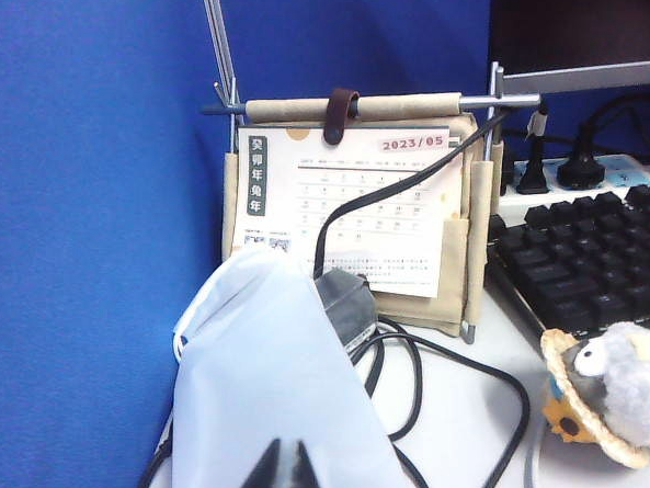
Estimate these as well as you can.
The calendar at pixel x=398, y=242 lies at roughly 34.3 centimeters from the camera.
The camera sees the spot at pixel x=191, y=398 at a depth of 27.2 centimeters.
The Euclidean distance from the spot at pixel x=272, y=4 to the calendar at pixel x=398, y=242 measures 28.3 centimeters.
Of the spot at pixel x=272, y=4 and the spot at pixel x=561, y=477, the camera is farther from the spot at pixel x=272, y=4.
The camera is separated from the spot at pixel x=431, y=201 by 33.4 centimeters.
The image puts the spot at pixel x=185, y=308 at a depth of 34.5 centimeters.
